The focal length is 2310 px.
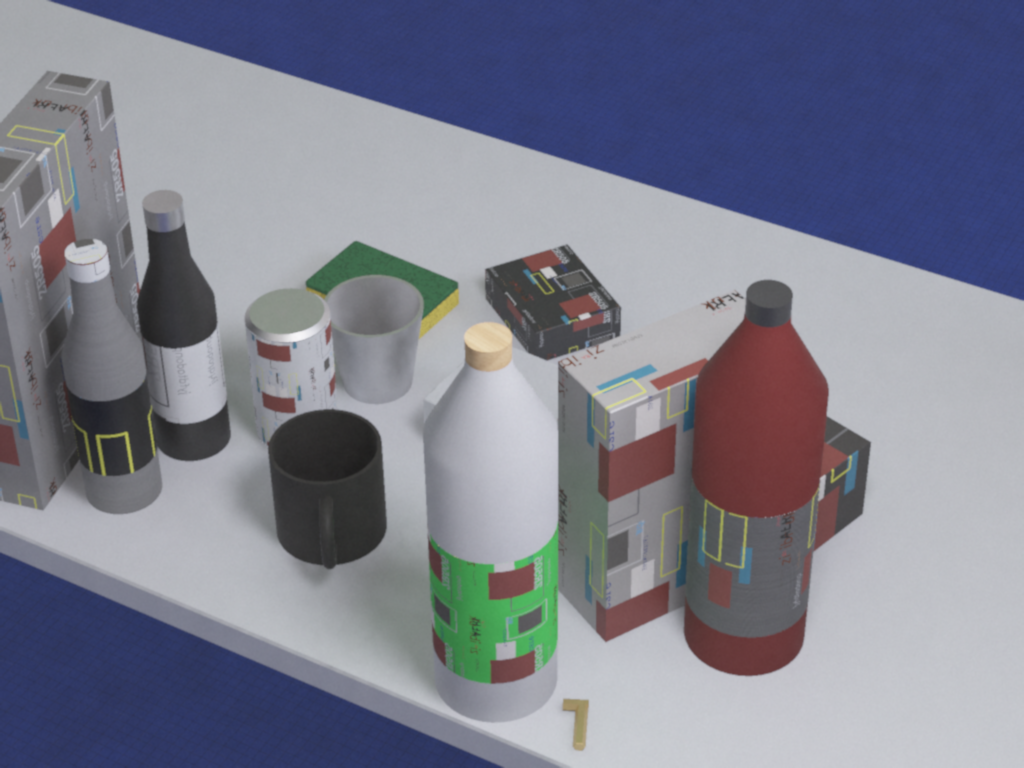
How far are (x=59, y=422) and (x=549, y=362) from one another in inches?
15.26

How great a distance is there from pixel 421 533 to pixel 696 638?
9.48 inches

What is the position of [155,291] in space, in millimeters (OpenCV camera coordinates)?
(-268, -70, 1740)

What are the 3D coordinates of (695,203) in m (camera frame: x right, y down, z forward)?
(0.166, -0.164, 2.096)

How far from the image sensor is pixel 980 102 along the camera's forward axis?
353.7 centimetres

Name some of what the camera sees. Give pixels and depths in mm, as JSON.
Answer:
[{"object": "can", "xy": [289, 357], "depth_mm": 1771}, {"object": "bottle", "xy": [108, 390], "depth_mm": 1709}]

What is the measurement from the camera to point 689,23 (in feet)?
12.22

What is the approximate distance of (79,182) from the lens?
1.74 meters

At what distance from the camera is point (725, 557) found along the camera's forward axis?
1.58m

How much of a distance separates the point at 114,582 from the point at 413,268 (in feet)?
1.34

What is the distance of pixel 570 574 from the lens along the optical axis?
1.69 m

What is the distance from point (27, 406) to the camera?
173.0cm

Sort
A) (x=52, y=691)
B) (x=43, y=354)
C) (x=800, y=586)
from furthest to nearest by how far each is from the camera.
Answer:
(x=52, y=691)
(x=43, y=354)
(x=800, y=586)

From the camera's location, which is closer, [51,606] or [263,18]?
[51,606]

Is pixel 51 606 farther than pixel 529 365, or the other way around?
pixel 51 606

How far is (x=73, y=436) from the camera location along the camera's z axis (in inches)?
71.55

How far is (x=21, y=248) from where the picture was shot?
1.67 m

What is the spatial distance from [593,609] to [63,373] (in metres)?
0.45
